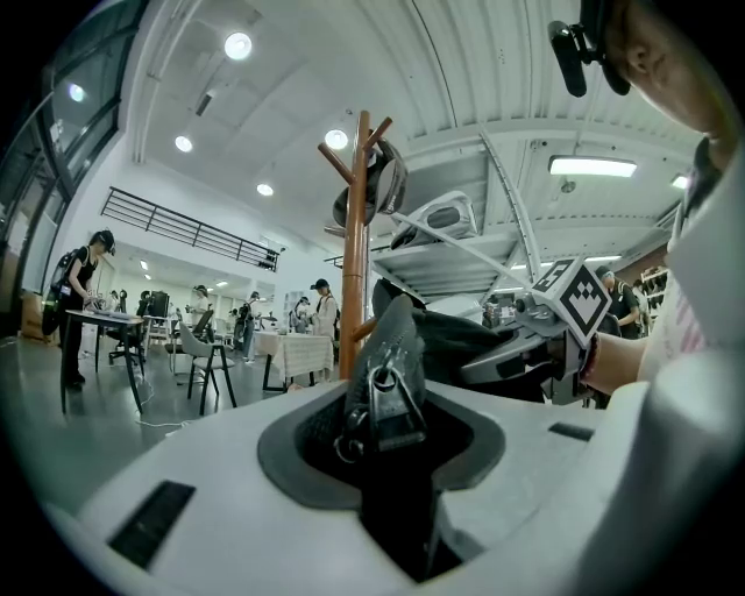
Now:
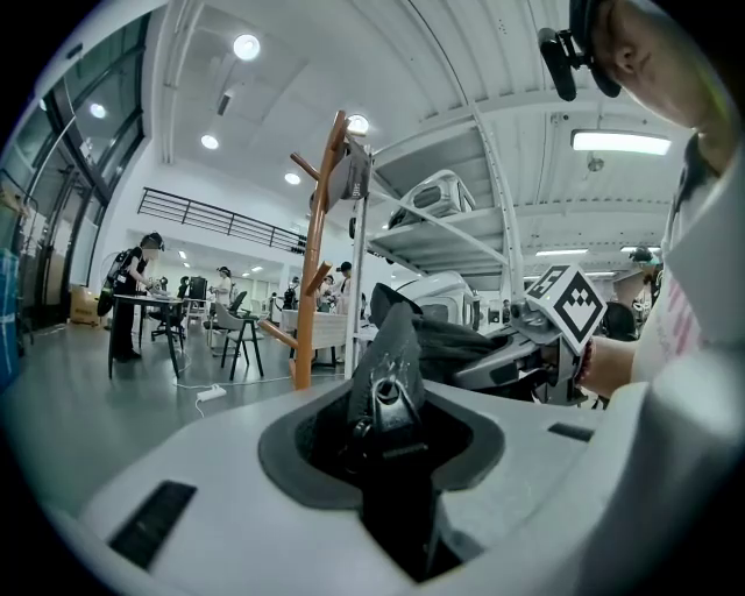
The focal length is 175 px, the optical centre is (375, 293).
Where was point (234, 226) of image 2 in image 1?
[200, 237]
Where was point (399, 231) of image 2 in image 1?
[410, 251]
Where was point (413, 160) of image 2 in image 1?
[417, 177]
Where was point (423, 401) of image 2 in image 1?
on the gripper
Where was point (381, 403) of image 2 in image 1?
on the gripper
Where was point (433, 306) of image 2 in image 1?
hidden
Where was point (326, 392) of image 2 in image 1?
on the gripper
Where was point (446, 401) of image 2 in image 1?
on the gripper
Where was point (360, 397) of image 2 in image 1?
on the gripper
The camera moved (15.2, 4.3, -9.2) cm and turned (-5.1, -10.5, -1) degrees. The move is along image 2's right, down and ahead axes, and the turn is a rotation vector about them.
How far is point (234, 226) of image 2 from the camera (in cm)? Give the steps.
In image 1: (200, 237)
Lens distortion: too large to triangulate
Estimated depth ≈ 415.8 cm
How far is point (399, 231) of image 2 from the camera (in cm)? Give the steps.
In image 1: (410, 251)
Lens distortion: small
Corrected for the turn = (410, 251) rotated by (5.1, 10.5, 1) degrees = (447, 232)
Disparity in x = 447 - 399 = 48 px
Pixels from centre = 447 - 375 = 72 px
Depth = (focal length · move right - pixels from centre · move ahead) / disparity = (175 · 15.2 - 72 · (-9.2)) / 48 = (2660 - (-662.4)) / 48 = 3322.4 / 48 = 69.2 cm
